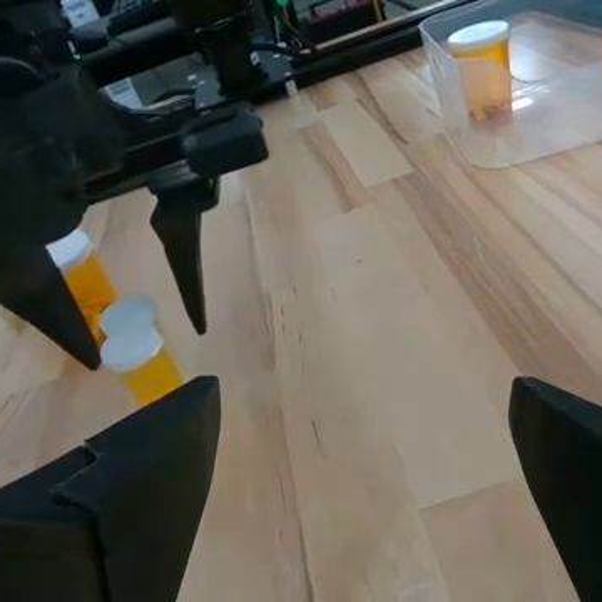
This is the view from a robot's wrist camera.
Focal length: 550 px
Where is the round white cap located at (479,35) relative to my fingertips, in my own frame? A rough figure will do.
right by 101 mm, up by 99 mm, forward by 335 mm
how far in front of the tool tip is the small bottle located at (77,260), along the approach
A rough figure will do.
219 mm
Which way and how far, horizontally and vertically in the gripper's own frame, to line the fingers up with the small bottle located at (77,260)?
left by 158 mm, down by 34 mm
